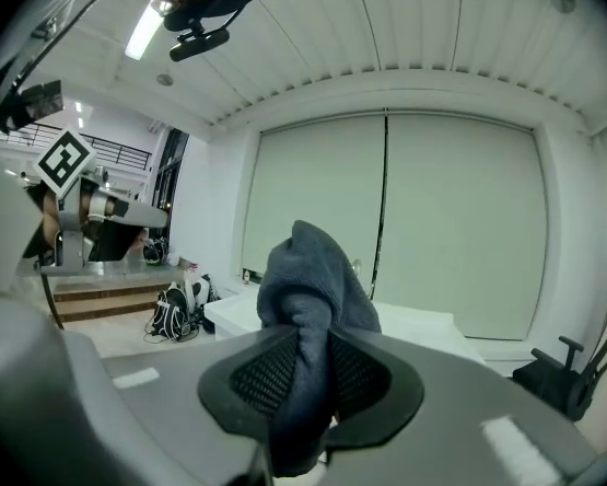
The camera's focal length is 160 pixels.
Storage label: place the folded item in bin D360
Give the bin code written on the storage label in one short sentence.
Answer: The item should go in bin D360.
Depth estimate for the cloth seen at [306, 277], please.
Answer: Around 0.10 m
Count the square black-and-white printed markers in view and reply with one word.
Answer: One
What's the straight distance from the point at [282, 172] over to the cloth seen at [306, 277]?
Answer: Around 2.01 m
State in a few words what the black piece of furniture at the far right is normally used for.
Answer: Sitting on
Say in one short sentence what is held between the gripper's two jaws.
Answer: A dark blue-grey cloth is between the gripper's jaws.
